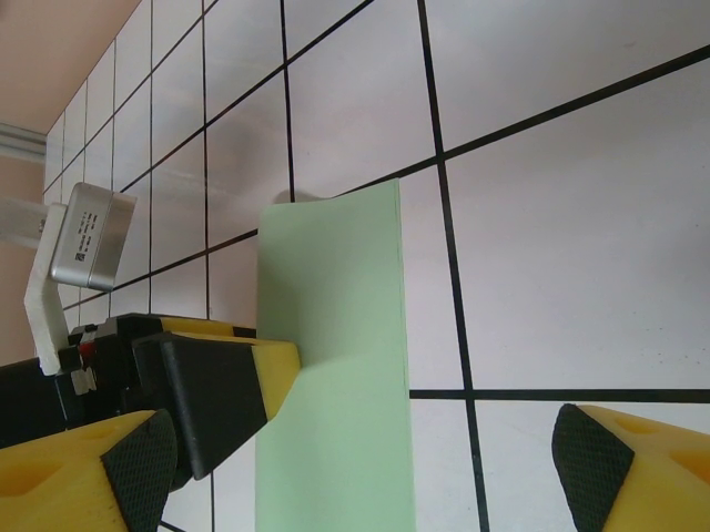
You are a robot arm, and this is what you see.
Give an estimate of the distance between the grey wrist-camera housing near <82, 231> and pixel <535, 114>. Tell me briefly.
approx 18.4 cm
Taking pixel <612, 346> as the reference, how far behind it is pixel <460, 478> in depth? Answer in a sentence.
The gap is 3.2 cm.
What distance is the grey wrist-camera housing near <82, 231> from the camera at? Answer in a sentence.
The camera is 17.7 cm from the grey wrist-camera housing near <82, 231>.
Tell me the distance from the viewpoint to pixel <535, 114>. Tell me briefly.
Somewhere near 16.3 cm.
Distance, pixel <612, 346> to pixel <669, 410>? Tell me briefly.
Around 2.3 cm, point to point.
